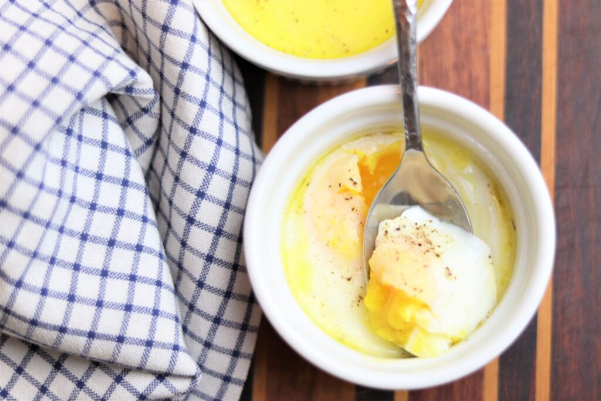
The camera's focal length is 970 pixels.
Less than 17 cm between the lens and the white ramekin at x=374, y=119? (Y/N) N
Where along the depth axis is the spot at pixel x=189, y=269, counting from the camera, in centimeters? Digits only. 31.7
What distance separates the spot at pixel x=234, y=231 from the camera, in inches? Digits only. 12.4
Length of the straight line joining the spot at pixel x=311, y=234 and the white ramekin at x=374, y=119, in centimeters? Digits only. 4.2
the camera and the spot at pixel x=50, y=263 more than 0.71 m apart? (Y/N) N
